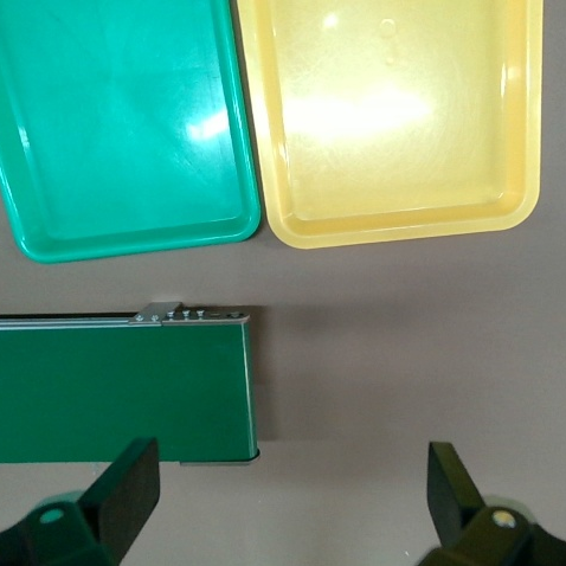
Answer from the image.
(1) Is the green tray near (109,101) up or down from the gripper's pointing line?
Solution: It's up.
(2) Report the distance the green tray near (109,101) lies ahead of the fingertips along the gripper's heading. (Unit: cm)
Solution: The green tray near (109,101) is 31.1cm ahead.
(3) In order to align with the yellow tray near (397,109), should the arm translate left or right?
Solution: The answer is right.
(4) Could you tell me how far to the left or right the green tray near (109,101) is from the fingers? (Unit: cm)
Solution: It's 20.1cm to the left.
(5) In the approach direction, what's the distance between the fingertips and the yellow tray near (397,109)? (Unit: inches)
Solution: Something like 12.1in.
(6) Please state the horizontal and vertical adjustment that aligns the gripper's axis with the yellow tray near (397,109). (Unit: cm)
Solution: Shift 8.2cm to the right and 19.8cm up.
